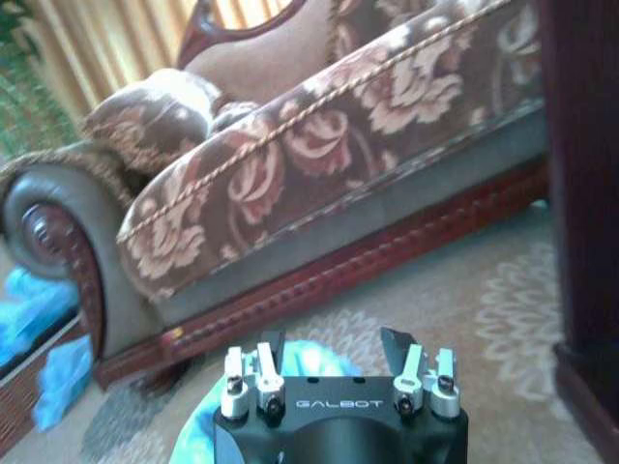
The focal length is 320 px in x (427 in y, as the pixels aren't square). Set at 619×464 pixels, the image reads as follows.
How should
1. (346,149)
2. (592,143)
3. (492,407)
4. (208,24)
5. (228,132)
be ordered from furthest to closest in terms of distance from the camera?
(208,24) > (228,132) > (346,149) > (492,407) > (592,143)

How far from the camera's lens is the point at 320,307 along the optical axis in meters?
0.973

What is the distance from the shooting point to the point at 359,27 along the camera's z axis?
3.784ft

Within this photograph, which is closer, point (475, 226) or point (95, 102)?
point (475, 226)

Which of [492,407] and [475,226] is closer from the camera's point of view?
[492,407]

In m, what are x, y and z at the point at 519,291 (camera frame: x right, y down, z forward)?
(0.458, 0.089, 0.689)

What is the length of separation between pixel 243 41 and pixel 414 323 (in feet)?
4.245

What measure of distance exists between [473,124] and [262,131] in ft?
1.447

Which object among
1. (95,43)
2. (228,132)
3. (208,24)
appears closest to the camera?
(228,132)

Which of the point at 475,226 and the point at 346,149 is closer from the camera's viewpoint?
the point at 346,149

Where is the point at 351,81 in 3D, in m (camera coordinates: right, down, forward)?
(0.081, -0.245, 0.655)

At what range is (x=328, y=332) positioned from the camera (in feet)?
2.859

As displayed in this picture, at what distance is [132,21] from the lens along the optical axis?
2.094 m

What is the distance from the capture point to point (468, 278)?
0.791 metres

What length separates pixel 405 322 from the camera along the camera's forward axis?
77.3 cm

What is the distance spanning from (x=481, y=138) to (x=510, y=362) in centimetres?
38.2

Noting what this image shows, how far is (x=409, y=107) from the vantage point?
64.1 centimetres

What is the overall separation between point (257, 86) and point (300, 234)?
875 millimetres

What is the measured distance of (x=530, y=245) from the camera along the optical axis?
2.570 ft

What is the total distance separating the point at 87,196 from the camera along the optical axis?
80.9cm

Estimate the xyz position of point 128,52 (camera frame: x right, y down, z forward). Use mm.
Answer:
(-1282, -965, 2163)

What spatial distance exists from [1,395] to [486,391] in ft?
5.133

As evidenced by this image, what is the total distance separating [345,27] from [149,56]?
165.7cm
